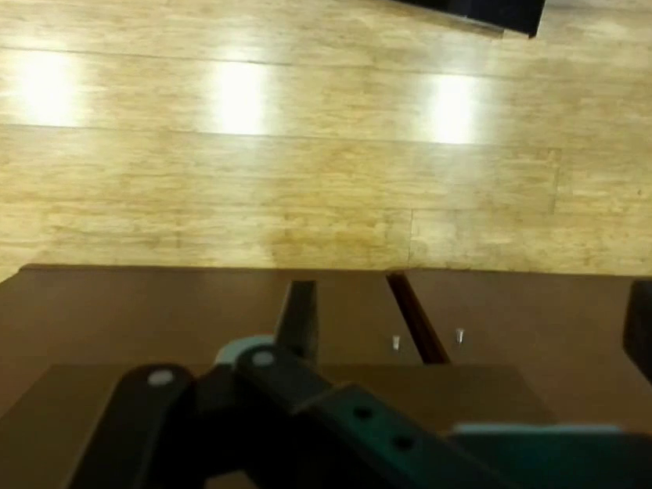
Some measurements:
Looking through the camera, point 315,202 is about 116.5 cm away.
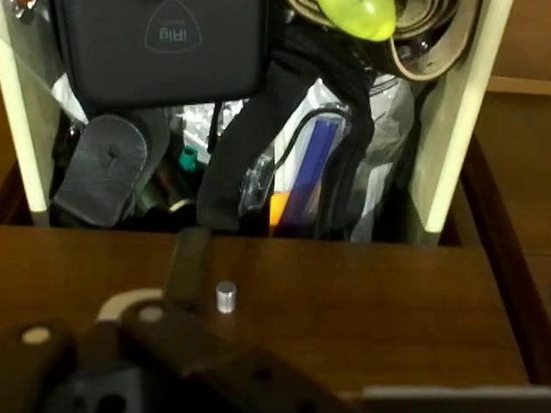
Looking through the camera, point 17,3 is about 38.8 cm away.
